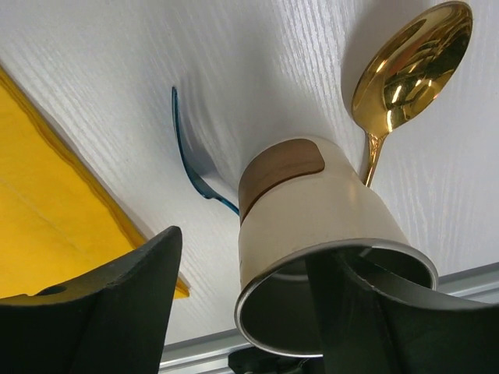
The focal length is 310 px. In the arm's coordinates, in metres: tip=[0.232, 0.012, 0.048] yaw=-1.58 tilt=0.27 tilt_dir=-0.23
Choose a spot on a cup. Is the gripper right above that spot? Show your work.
Cup: at (312, 202)
Going straight down, the gripper lands at: (241, 231)
Error right in the picture ≈ 0.026 m
Error up in the picture ≈ 0.032 m
Picture right, in the arm's axes = (cos(yaw), sin(yaw)) = (cos(-1.58), sin(-1.58)) = (-0.009, -1.000)
Picture up, in the arm's axes = (-sin(yaw), cos(yaw)) = (1.000, -0.009)
Move = error right · picture right + error up · picture up = 0.026 · (-0.009, -1.000) + 0.032 · (1.000, -0.009) = (0.032, -0.026) m
Goal = tip + move = (0.232, 0.012) + (0.032, -0.026) = (0.264, -0.014) m
Length of the move = √(0.032² + (-0.026)²) = 0.041 m
Lined up (within 0.02 m)? 0.041 ≥ 0.02, so no
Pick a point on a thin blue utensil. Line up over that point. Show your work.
Thin blue utensil: at (196, 182)
Going straight down, the gripper lands at: (241, 231)
Error right in the picture ≈ -0.023 m
Error up in the picture ≈ 0.006 m
Picture right, in the arm's axes = (cos(yaw), sin(yaw)) = (cos(-1.58), sin(-1.58)) = (-0.009, -1.000)
Picture up, in the arm's axes = (-sin(yaw), cos(yaw)) = (1.000, -0.009)
Move = error right · picture right + error up · picture up = -0.023 · (-0.009, -1.000) + 0.006 · (1.000, -0.009) = (0.006, 0.023) m
Goal = tip + move = (0.232, 0.012) + (0.006, 0.023) = (0.238, 0.035) m
Length of the move = √(0.006² + 0.023²) = 0.024 m
Lined up to begin with (within 0.02 m)? 0.024 ≥ 0.02, so no
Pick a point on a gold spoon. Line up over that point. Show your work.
Gold spoon: at (409, 65)
Going straight down, the gripper lands at: (241, 231)
Error right in the picture ≈ 0.067 m
Error up in the picture ≈ 0.075 m
Picture right, in the arm's axes = (cos(yaw), sin(yaw)) = (cos(-1.58), sin(-1.58)) = (-0.009, -1.000)
Picture up, in the arm's axes = (-sin(yaw), cos(yaw)) = (1.000, -0.009)
Move = error right · picture right + error up · picture up = 0.067 · (-0.009, -1.000) + 0.075 · (1.000, -0.009) = (0.074, -0.068) m
Goal = tip + move = (0.232, 0.012) + (0.074, -0.068) = (0.306, -0.056) m
Length of the move = √(0.074² + (-0.068)²) = 0.100 m
Lined up to begin with (within 0.02 m)? 0.100 ≥ 0.02, so no
